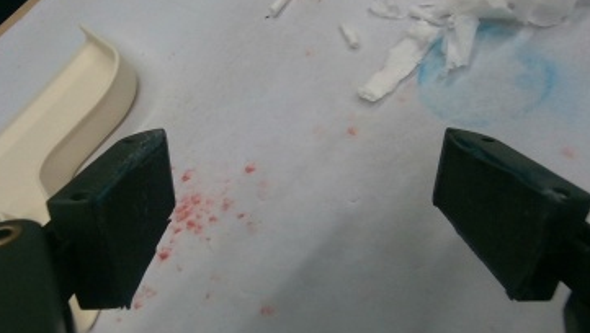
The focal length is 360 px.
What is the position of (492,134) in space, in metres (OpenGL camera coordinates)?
(0.068, 0.011, -0.124)

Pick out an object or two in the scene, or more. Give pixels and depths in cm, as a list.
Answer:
- cream plastic dustpan (40, 141): 21.8 cm

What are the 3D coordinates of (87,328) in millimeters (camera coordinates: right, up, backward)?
(-84, -66, -139)

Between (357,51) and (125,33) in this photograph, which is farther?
(125,33)

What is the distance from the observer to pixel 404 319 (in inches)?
4.17

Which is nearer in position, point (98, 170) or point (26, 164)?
point (98, 170)

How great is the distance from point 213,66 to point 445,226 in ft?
0.471

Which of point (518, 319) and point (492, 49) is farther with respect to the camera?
point (492, 49)

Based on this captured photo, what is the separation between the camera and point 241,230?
0.457 feet

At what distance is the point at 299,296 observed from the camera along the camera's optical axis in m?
0.120

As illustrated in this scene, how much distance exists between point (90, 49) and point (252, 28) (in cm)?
12.4

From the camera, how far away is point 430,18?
155mm

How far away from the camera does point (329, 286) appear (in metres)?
0.118

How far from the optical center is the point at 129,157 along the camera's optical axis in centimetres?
8.5

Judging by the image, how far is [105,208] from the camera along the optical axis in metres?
0.069

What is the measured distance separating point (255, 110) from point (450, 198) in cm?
10.0

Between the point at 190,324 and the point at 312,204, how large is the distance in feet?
0.206

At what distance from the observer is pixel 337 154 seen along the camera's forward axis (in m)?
0.141
